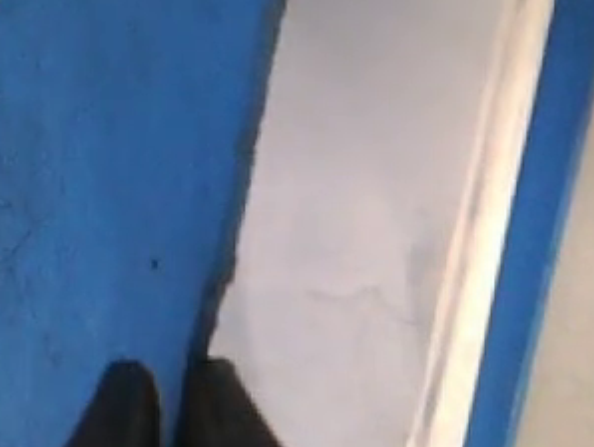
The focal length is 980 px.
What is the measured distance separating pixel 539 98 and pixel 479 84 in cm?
1.0

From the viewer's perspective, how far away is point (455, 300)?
0.155m

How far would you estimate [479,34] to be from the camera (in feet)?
0.495

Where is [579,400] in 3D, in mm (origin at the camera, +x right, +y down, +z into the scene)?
(37, 24, 141)

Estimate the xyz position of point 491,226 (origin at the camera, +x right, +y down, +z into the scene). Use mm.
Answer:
(28, 0, 150)

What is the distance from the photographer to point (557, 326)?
0.143 meters

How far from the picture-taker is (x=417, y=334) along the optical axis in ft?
0.526

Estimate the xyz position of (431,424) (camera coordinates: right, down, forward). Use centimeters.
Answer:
(2.0, 3.1, 15.8)

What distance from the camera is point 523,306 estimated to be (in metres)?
0.147

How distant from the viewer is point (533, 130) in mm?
144

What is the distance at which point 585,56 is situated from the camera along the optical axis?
13.9 centimetres

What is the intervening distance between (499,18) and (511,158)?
2.1cm

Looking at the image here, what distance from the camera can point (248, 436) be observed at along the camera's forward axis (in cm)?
9.9

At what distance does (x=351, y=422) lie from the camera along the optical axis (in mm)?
171

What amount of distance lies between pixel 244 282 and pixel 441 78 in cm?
5.9

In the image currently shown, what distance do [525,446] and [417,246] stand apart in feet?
0.108

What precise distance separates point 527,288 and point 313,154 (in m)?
0.048

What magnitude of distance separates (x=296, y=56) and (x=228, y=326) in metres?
0.055
